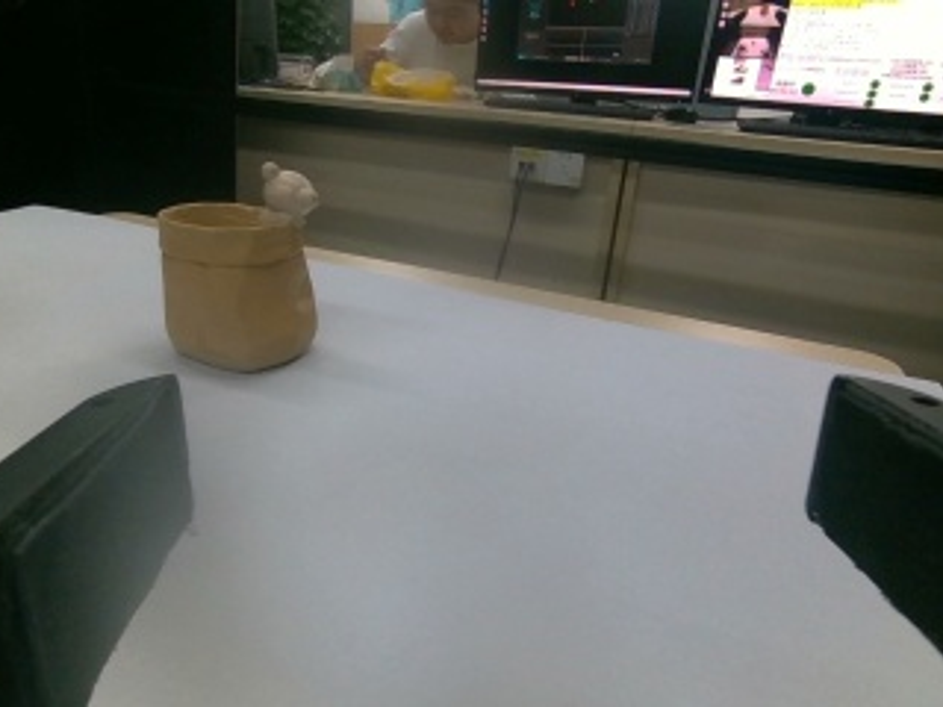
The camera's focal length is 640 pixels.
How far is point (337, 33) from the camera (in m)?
2.108
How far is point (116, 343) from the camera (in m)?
0.372
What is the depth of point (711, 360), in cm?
39.8
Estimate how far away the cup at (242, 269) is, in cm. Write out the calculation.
Physical size: about 7.5 cm
Edges: (163, 269), (307, 269)
Size in the image = 307 - 163 = 144 px
Distance from the camera = focal length * physical size / size in the image = 640 * 7.5 / 144 = 33.3 cm
